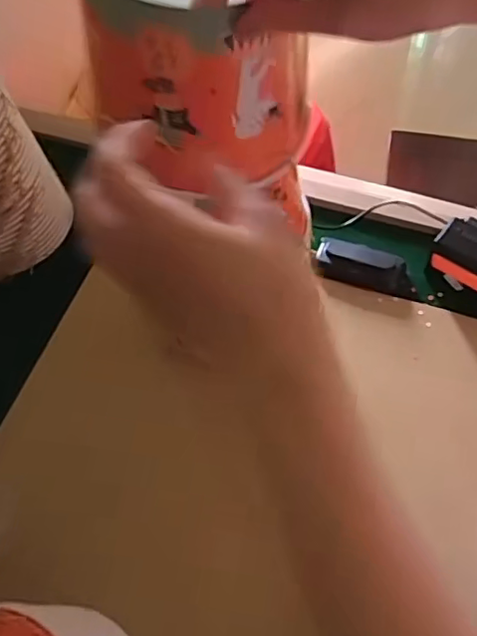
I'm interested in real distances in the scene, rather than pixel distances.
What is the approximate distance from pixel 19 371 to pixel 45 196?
304 millimetres

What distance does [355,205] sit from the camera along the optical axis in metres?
0.714

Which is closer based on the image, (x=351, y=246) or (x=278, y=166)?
(x=278, y=166)

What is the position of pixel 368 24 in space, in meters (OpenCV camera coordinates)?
(0.064, -0.144, 0.272)

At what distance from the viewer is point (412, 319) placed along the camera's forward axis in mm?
644

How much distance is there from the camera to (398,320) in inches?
25.44

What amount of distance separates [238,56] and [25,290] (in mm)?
674

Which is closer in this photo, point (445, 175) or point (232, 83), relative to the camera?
point (232, 83)

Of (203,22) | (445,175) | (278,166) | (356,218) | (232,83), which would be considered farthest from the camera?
(445,175)

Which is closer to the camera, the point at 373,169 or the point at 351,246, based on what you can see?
the point at 351,246

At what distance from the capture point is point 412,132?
1.181 metres

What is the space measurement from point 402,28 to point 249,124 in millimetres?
110

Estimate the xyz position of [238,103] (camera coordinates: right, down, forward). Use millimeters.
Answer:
(0, -128, 336)

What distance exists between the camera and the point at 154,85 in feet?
1.057

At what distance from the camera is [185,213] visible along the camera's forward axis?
0.234 metres

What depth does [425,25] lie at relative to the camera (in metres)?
0.275

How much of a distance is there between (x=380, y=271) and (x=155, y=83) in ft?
1.320

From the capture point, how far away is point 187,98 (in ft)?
1.064

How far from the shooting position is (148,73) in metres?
0.318

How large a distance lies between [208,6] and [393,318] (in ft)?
1.451

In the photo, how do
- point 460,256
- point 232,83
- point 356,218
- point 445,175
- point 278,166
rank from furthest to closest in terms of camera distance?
point 445,175
point 356,218
point 460,256
point 278,166
point 232,83

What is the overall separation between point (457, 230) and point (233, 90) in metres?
0.382

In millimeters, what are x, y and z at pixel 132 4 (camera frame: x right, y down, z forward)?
(-53, -158, 287)
